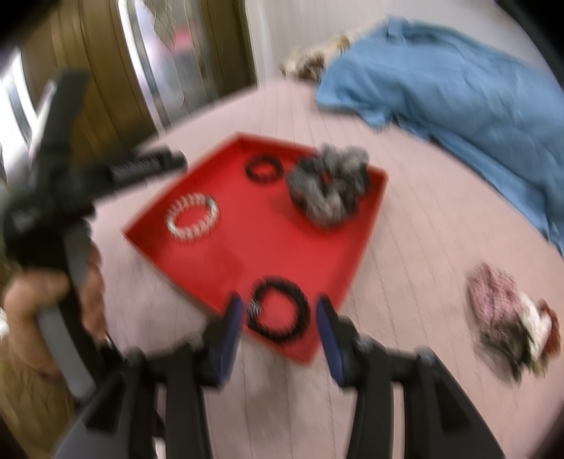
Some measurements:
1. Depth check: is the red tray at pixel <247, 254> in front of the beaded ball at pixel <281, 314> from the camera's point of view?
no
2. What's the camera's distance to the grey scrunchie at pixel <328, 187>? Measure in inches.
About 8.3 inches.
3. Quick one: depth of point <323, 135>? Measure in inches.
Its depth is about 14.2 inches.
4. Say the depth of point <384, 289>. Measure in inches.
The depth is 7.4 inches.
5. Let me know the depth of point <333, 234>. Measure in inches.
About 8.8 inches from the camera.
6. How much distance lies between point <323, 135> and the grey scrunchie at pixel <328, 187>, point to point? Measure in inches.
approx 8.3 inches
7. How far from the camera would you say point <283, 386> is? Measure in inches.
5.6 inches from the camera.
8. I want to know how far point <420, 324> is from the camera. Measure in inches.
6.4 inches.
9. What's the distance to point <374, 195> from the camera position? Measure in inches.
It's roughly 10.0 inches from the lens.
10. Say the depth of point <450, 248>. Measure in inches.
8.1 inches from the camera.
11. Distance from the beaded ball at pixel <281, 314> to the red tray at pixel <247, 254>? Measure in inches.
roughly 2.8 inches
